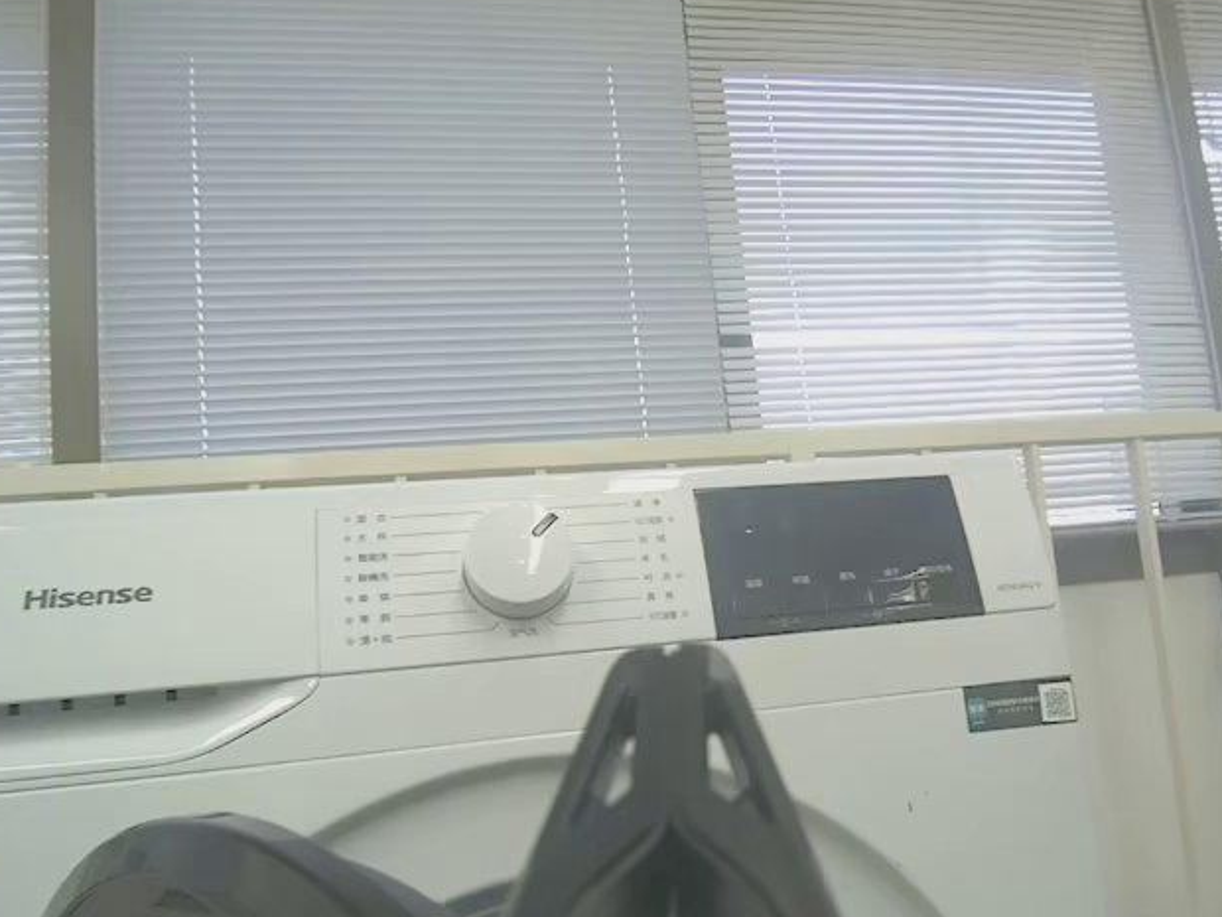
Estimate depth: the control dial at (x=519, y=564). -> 46.9 centimetres
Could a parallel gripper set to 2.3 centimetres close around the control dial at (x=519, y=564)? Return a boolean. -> false
